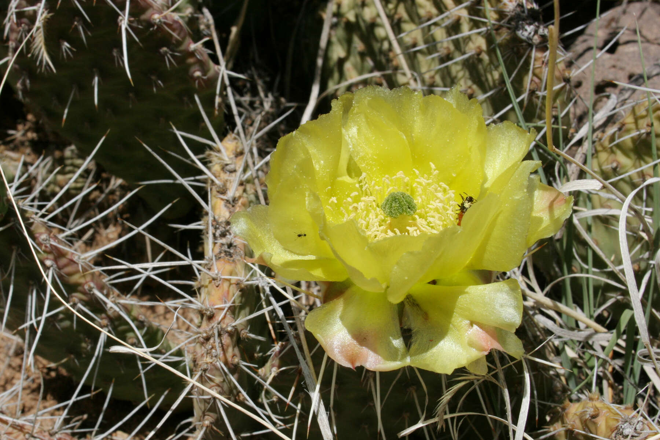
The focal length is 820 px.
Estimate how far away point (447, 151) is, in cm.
19.5
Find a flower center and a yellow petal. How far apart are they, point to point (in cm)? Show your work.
Flower center: pixel (398, 204), depth ~ 19.9 cm
Yellow petal: pixel (461, 323), depth ~ 17.2 cm
Gap in the image plane ~ 2.8 cm
Depth gap = 19.9 - 17.2 = 2.7 cm
Distance = sqrt(gap in the image plane**2 + depth gap**2) = sqrt(2.8**2 + 2.7**2) = 3.9 cm
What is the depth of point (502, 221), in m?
0.17
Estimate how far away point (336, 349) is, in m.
0.17
